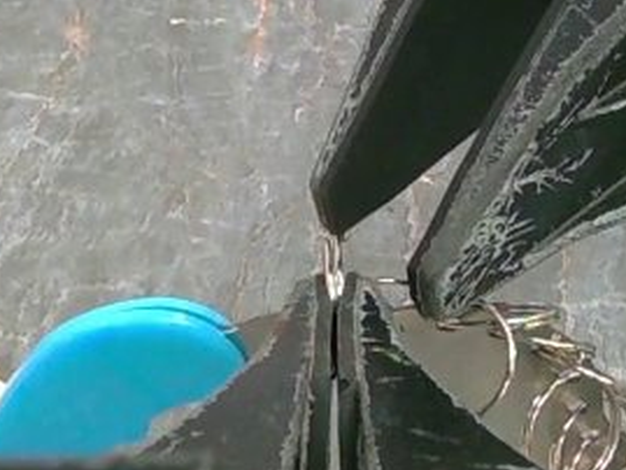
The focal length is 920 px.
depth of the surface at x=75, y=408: 173 mm.
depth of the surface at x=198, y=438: 87 mm.
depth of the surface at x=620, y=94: 139 mm.
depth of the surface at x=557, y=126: 135 mm.
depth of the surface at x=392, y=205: 421 mm.
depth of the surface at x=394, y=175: 165 mm.
